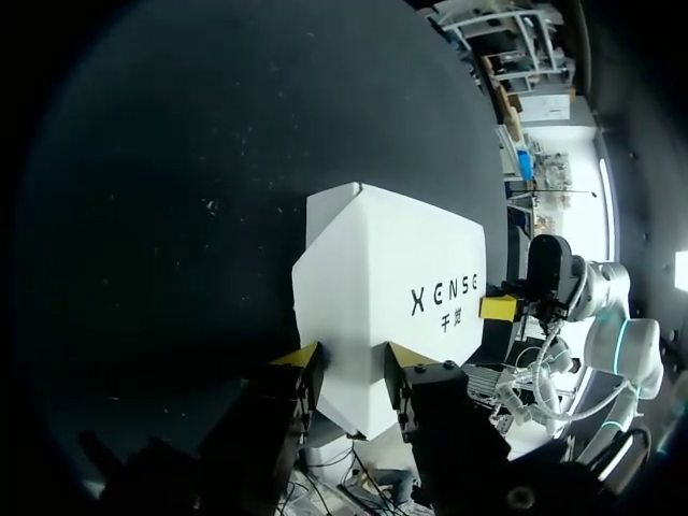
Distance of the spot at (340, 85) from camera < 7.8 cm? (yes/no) no
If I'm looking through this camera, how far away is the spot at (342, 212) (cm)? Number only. 10.5
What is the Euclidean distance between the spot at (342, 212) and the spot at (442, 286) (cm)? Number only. 9.7
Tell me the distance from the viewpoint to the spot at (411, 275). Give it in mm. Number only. 128
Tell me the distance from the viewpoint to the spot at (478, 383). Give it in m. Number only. 1.516
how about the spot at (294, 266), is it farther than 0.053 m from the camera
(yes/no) yes
